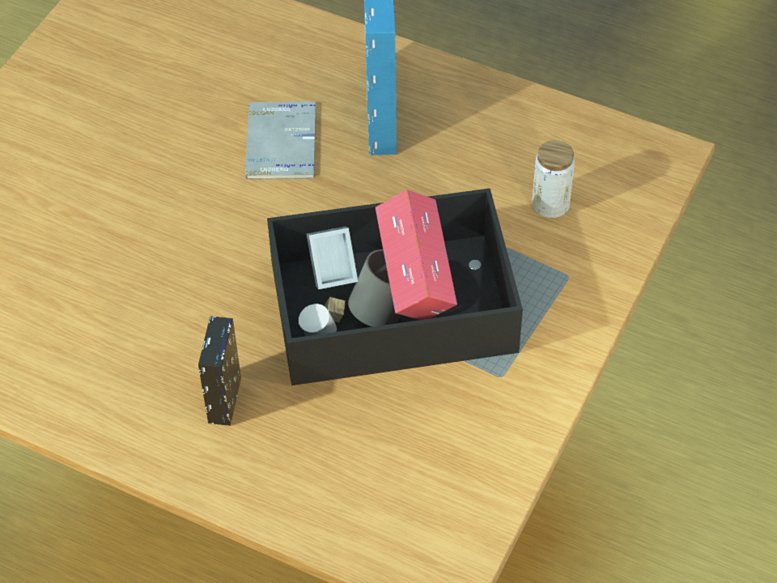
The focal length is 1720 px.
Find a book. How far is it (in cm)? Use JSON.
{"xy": [281, 140], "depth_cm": 312.2}
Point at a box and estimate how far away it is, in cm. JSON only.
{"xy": [415, 256], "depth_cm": 273.0}
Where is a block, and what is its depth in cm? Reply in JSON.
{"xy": [335, 308], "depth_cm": 285.1}
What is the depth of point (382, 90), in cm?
297.9
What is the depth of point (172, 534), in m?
3.340
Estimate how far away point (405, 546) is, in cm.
262.8
